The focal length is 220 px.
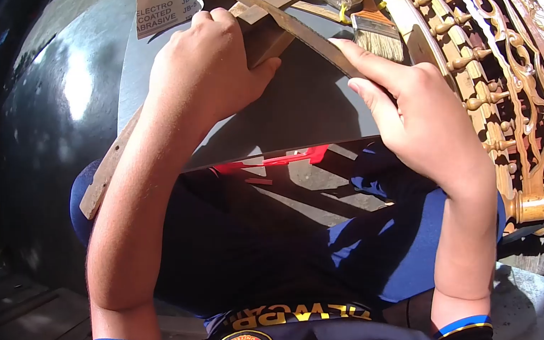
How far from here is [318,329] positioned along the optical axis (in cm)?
19.6

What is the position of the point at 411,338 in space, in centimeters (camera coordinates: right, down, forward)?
(15.5, 19.4, 15.7)

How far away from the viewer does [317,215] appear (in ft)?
2.23

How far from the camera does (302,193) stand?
2.253ft

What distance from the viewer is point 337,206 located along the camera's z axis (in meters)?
0.68

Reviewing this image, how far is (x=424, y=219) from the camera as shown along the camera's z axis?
0.920ft

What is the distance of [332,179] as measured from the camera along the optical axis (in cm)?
68.9

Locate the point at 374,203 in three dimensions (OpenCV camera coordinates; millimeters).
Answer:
(338, 108, 669)

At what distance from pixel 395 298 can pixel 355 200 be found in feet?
1.30

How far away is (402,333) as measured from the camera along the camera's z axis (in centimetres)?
16.6

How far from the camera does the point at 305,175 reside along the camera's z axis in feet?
2.26

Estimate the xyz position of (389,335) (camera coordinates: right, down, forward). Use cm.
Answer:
(12.9, 18.7, 16.8)

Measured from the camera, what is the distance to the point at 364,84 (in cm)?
16.1
